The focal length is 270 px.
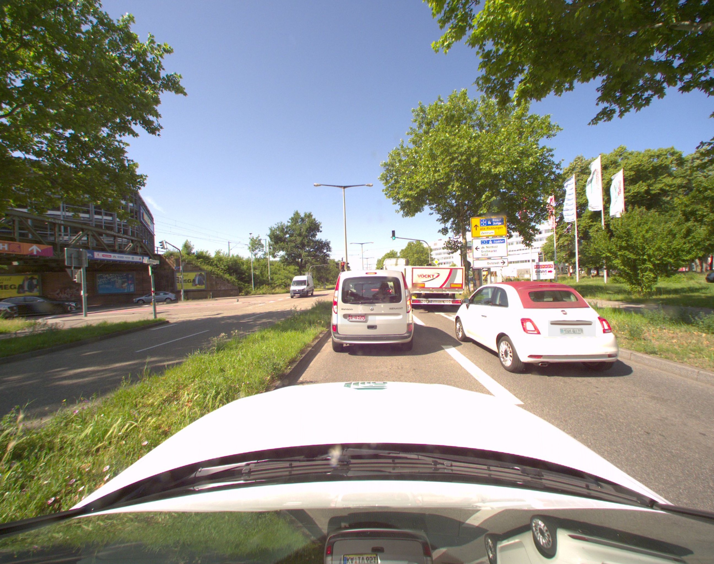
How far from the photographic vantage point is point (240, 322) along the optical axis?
11962 millimetres

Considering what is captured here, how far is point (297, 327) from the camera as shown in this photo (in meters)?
7.33

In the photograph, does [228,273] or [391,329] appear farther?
[228,273]

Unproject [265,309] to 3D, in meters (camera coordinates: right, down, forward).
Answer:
(-6.78, 2.00, 18.78)

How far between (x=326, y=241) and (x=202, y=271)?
128 feet

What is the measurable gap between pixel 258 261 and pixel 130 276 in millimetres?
22914

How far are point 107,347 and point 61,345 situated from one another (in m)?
1.42

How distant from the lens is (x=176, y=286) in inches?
1497

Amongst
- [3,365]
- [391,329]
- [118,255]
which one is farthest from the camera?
[118,255]

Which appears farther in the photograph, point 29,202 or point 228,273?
point 228,273

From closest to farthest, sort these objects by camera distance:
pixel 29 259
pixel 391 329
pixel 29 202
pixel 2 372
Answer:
1. pixel 391 329
2. pixel 2 372
3. pixel 29 202
4. pixel 29 259

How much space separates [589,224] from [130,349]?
185 ft

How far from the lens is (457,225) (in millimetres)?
22555

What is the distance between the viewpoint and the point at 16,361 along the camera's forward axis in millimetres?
6947

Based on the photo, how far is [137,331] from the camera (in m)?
11.2

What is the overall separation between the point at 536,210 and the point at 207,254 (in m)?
47.9

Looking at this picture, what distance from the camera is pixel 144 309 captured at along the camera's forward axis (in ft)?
81.6

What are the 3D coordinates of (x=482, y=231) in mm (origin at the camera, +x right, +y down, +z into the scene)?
(6933, -2771, 15363)

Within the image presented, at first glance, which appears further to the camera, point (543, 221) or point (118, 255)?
point (118, 255)

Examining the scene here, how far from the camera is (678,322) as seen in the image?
734cm

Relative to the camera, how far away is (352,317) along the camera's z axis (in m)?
5.51

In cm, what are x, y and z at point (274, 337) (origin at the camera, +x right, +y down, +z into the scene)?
(-204, 132, 621)

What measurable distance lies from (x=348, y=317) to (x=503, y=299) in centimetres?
299
